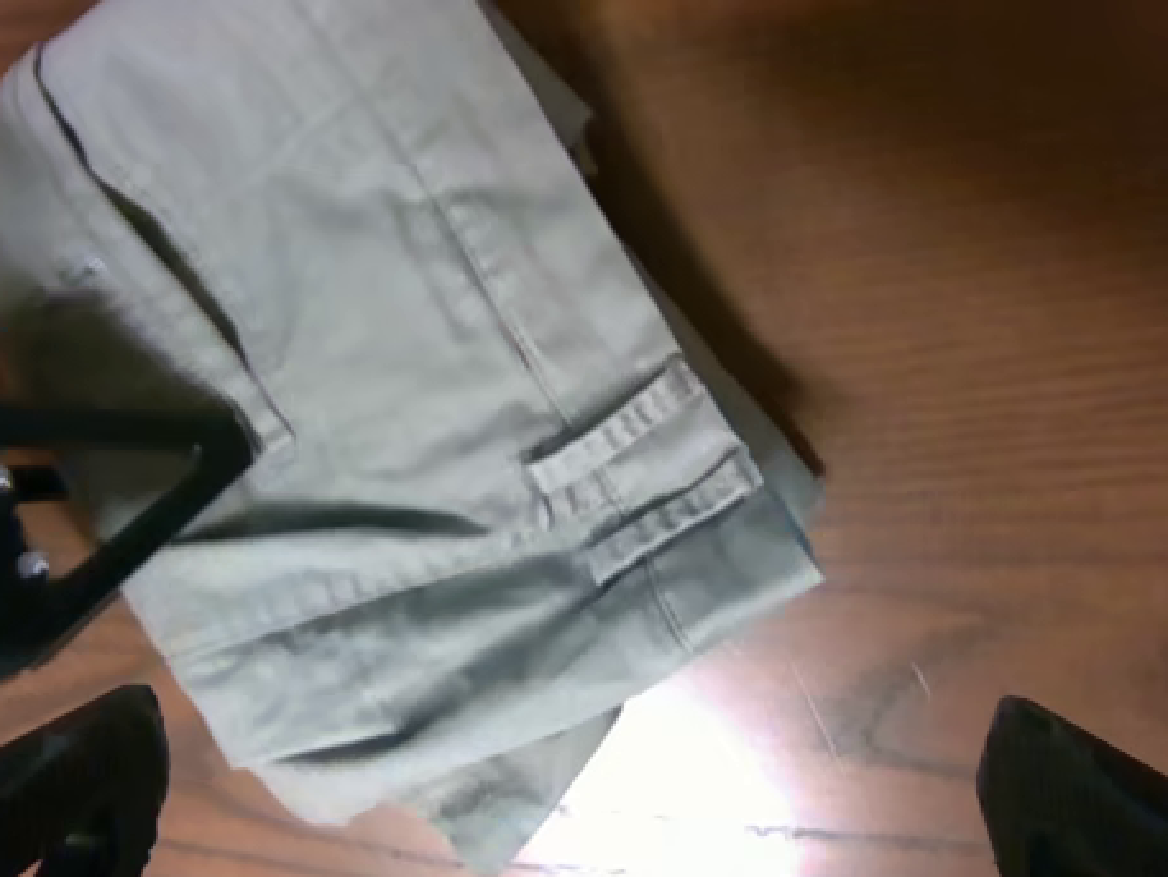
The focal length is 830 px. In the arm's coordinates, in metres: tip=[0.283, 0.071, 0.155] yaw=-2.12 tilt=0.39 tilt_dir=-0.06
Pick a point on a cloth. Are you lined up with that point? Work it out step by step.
Cloth: at (277, 231)
Spot straight below the gripper: (664, 549)
Offset right in the image ~ -0.104 m
Offset up in the image ~ 0.084 m
Image right, in the arm's axes = (cos(yaw), sin(yaw)) = (cos(-2.12), sin(-2.12)) = (-0.522, -0.853)
Image up, in the arm's axes = (-sin(yaw), cos(yaw)) = (0.853, -0.522)
Move = offset right * image right + offset up * image up = -0.104 * (-0.522, -0.853) + 0.084 * (0.853, -0.522) = (0.126, 0.045) m
New position = tip + move = (0.283, 0.071) + (0.126, 0.045) = (0.409, 0.116) m
Length of the move = sqrt(0.126**2 + 0.045**2) = 0.134 m
Lined up (within 0.02 m)? 0.134 >= 0.02, so no
